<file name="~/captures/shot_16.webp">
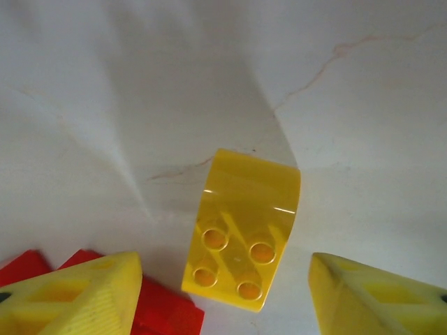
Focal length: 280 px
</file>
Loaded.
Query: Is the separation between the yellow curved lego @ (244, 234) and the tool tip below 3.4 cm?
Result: Yes
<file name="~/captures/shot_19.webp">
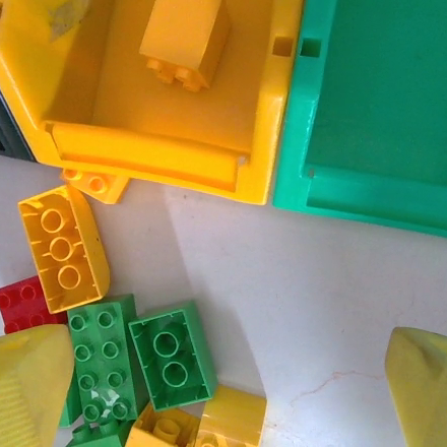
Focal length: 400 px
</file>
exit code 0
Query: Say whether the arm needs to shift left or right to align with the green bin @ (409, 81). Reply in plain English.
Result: With the gripper as reference, the green bin @ (409, 81) sits to the right.
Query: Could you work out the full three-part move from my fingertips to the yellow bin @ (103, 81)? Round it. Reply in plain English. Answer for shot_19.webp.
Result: The end effector reaches the yellow bin @ (103, 81) with its fingertips after moving 7 cm left, 3 cm up and 17 cm forward.
